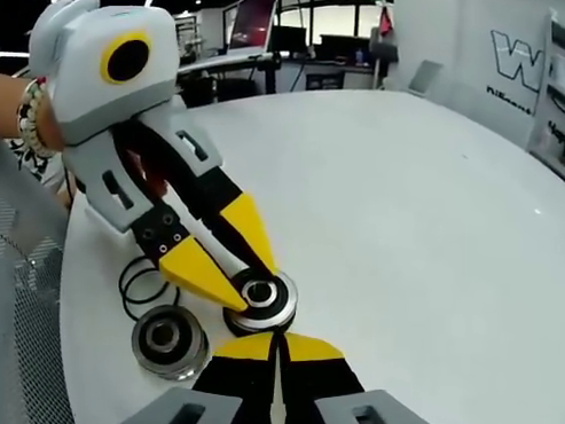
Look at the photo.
Which is at a greater distance from the camera, the spot at pixel (420,60) or the spot at pixel (368,296)?
spot at pixel (420,60)
If I'm looking through this camera, how far away is the spot at pixel (299,320)? Answer in centimetres.
13.4
depth of the spot at pixel (318,10) relative to the spot at pixel (148,63), how much more
Answer in centimetres.
286.4
